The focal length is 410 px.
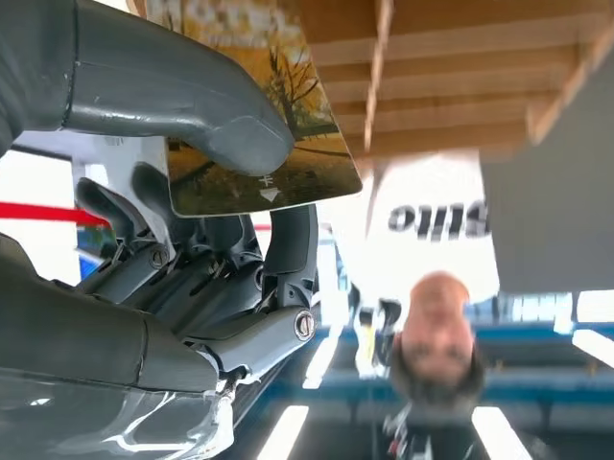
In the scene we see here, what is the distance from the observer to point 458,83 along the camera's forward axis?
0.222 meters

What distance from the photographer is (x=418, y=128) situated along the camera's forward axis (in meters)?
0.253

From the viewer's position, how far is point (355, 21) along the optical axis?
194 millimetres

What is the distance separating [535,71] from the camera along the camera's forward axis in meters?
0.216

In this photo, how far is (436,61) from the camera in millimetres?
213

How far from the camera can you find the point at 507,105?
238mm

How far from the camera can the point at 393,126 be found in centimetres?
25.0

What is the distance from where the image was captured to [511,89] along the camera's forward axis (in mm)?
229
